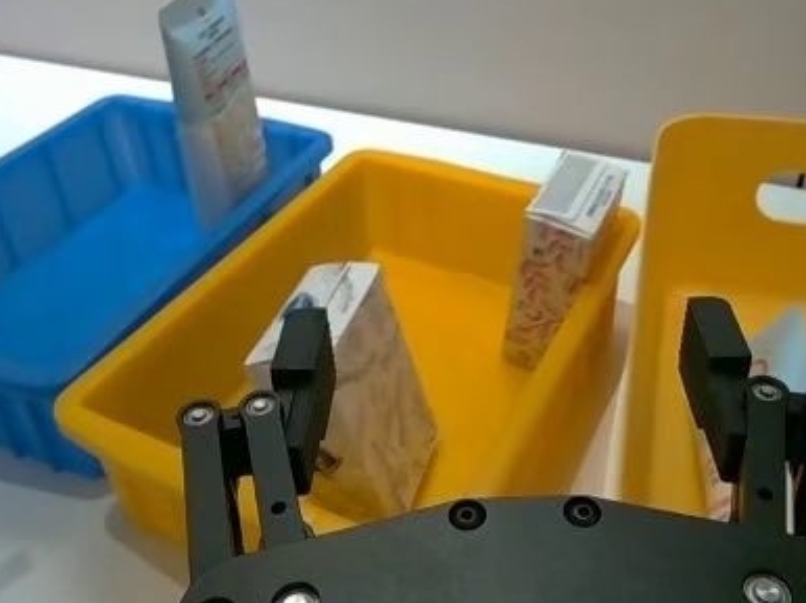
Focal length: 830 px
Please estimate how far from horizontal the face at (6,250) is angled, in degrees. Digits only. 87
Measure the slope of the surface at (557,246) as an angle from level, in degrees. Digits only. 88
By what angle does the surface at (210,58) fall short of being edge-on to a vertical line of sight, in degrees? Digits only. 11
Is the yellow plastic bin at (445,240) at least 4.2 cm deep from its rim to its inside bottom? yes
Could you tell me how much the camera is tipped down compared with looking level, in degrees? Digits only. 39
